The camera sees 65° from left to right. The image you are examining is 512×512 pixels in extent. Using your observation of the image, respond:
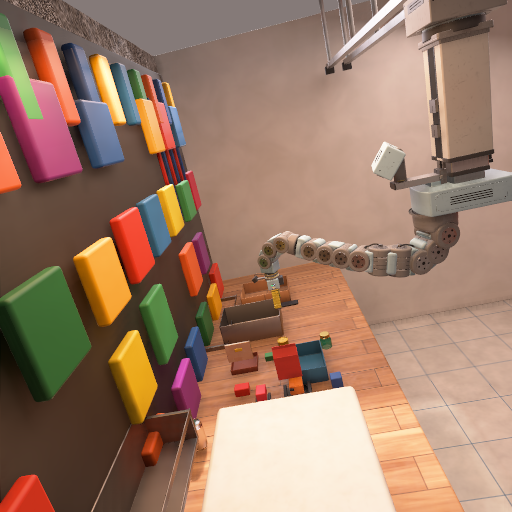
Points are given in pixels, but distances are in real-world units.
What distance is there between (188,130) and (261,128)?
63.8 centimetres

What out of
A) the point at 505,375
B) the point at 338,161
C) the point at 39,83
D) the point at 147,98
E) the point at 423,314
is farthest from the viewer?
the point at 423,314

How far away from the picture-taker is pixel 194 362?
2050 mm

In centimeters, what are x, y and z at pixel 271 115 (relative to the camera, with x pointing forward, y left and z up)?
(345.7, -13.3, 120.9)

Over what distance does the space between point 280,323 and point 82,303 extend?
1315 millimetres

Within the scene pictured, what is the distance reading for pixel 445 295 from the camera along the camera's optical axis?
3.938 meters

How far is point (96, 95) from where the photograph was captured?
1504mm

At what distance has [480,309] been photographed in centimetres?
388.7

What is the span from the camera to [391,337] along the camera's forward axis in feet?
12.381

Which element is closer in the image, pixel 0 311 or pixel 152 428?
pixel 0 311

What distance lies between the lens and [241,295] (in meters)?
2.819

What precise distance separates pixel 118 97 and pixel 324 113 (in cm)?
214.5

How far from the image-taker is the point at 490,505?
6.920ft

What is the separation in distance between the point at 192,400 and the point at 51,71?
139.2cm

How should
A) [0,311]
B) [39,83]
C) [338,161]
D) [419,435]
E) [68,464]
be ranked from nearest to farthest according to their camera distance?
[0,311], [68,464], [39,83], [419,435], [338,161]

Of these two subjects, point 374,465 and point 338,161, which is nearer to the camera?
point 374,465

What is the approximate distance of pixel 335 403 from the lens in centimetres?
123.7

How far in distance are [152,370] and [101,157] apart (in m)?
0.845

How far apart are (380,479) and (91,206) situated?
1.198m

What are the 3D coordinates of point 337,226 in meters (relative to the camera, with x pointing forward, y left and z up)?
(3.747, -0.760, 0.275)

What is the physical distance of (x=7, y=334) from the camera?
0.833m

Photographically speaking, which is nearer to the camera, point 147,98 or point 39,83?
point 39,83

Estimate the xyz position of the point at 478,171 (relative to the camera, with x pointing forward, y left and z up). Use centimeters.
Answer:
(138.8, -76.8, 29.2)
